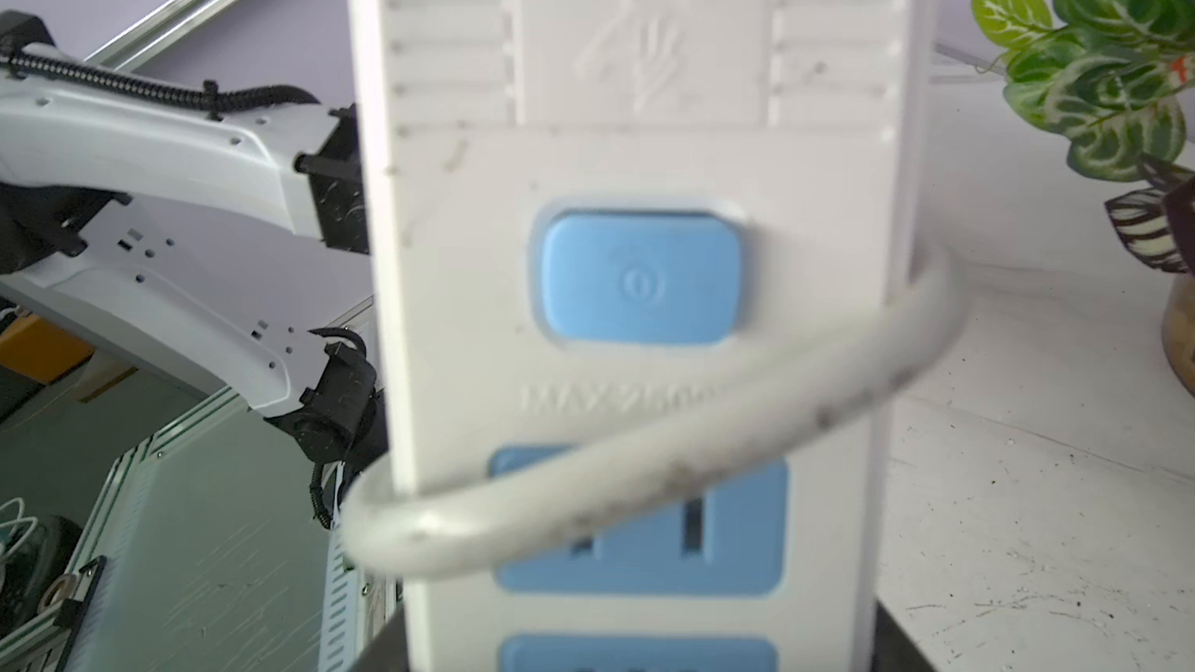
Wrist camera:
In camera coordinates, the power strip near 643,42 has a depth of 5.1 centimetres.
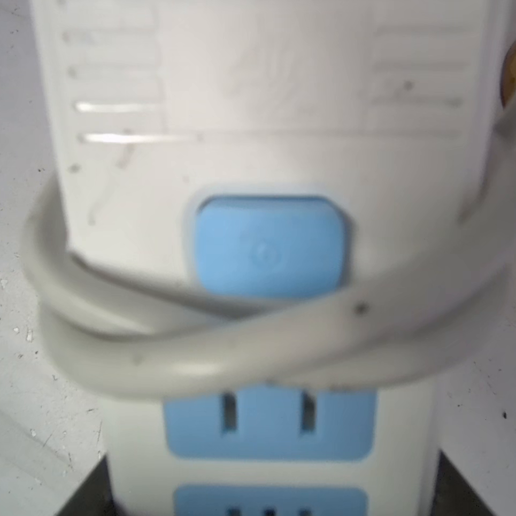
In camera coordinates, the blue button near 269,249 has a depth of 5.2 centimetres.
